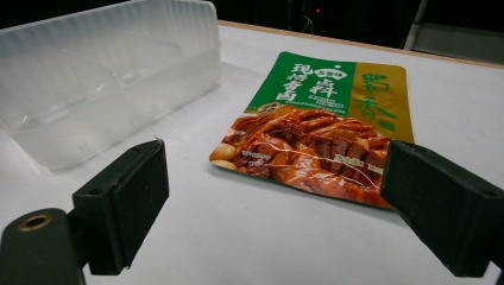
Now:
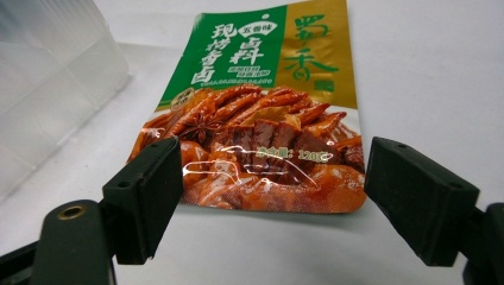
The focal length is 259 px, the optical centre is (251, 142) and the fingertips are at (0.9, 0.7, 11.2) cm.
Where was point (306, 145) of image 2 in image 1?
[373, 161]
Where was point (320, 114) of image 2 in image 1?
[383, 144]
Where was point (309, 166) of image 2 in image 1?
[376, 176]
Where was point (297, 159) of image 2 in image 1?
[367, 169]
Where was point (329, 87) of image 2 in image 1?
[391, 127]
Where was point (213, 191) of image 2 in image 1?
[297, 177]
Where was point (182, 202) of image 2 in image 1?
[269, 180]
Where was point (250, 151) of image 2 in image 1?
[329, 155]
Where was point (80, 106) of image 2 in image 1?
[181, 94]
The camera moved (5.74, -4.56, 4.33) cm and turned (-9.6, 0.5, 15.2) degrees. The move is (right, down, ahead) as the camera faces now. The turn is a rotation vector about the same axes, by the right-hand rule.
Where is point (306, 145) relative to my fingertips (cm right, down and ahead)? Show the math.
In image 1: (373, 161)
Lens distortion: small
With the camera's turn undone = (373, 161) rotated by (9.6, -0.5, -15.2) degrees = (367, 85)
Shift in x = 367 - 306 = 61 px
Pixels from centre = 367 - 251 = 116 px
Depth = (focal length × move right - pixels from centre × move ahead) / shift = (259 × 5.74 - 116 × 4.33) / 61 = (1486.66 - 502.28) / 61 = 984.38 / 61 = 16.1 cm
Right of the camera = (x - centre x) × depth / focal length = (306 - 251) × 16.1 / 259 = 3.4 cm
Down from the camera = (y - centre y) × depth / focal length = (145 - 142) × 16.1 / 259 = 0.2 cm
From the fingertips = (right, down, depth) - fingertips = (3.4, 0.2, 16.1) - (0.9, 0.7, 11.2) = (2.5, -0.5, 4.9) cm
Between the fingers? no
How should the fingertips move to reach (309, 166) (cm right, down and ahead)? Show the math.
In image 1: (376, 176)
Lens distortion: small
With the camera's turn undone = (376, 176) rotated by (9.6, -0.5, -15.2) degrees = (372, 99)
Shift in y = 99 - 166 = -67 px
Pixels from centre = 99 - 142 = -43 px
Depth = (focal length × move down - pixels from centre × move ahead) / shift = (259 × (-4.56) - (-43) × 4.33) / (-67) = (-1181.04 - (-186.19)) / (-67) = -994.85 / (-67) = 14.8 cm
Right of the camera = (x - centre x) × depth / focal length = (309 - 251) × 14.8 / 259 = 3.3 cm
Down from the camera = (y - centre y) × depth / focal length = (166 - 142) × 14.8 / 259 = 1.4 cm
From the fingertips = (right, down, depth) - fingertips = (3.3, 1.4, 14.8) - (0.9, 0.7, 11.2) = (2.4, 0.7, 3.6) cm
Between the fingers? no
